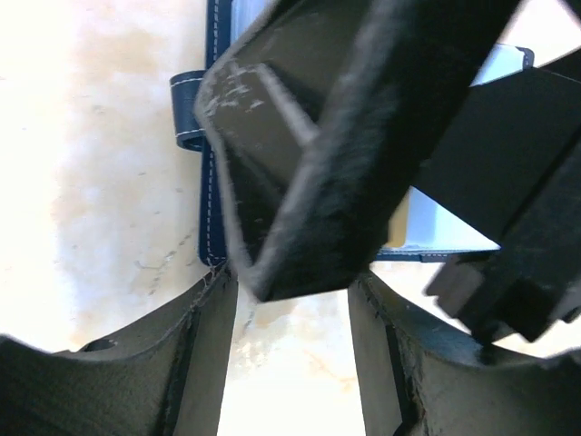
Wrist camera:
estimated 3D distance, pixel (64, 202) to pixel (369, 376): 111 millimeters
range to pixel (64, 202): 131 millimeters
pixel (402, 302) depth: 100 millimeters
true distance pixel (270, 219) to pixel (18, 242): 100 millimeters
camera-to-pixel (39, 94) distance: 126 millimeters
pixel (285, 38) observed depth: 80 millimeters
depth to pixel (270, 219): 74 millimeters
